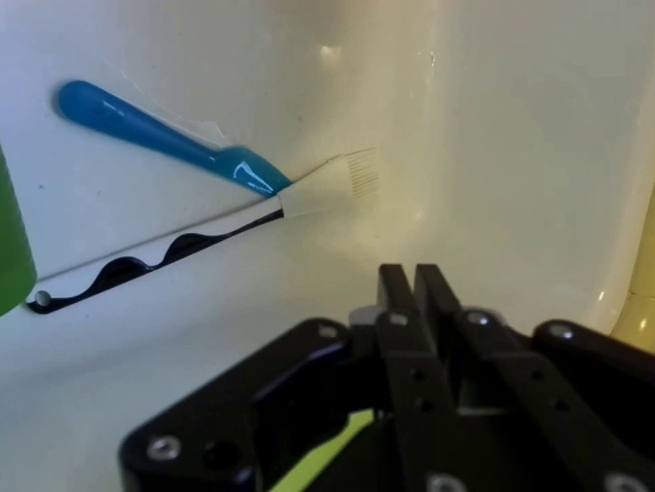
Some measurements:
> How far back from the lens is the sink at pixel (518, 204)? A rough figure will do. Use a full sentence.
The estimated depth of the sink at pixel (518, 204) from the camera is 370 millimetres.
> Report the depth value at the spot at pixel (421, 98). A rough figure will do. Use a full sentence.
As far as I can tell, the spot at pixel (421, 98) is 396 millimetres from the camera.
> At what distance from the camera does the spot at pixel (508, 278) appear? A rough figure will do. Use a full sentence.
In this image, the depth of the spot at pixel (508, 278) is roughly 375 millimetres.
> Find the difference in distance from the camera, the spot at pixel (294, 109) versus the spot at pixel (414, 409). A rough figure will do. Use a full sentence.
The camera's distance to the spot at pixel (294, 109) is greater than its distance to the spot at pixel (414, 409) by 255 millimetres.
> Camera distance of the spot at pixel (474, 229)? A rough figure will do. Use a full sentence.
The spot at pixel (474, 229) sits 398 millimetres from the camera.
> Which one is more in the foreground, the spot at pixel (424, 166) or the spot at pixel (97, 235)? Use a full sentence.
For the spot at pixel (424, 166) versus the spot at pixel (97, 235), closer to the camera is the spot at pixel (97, 235).
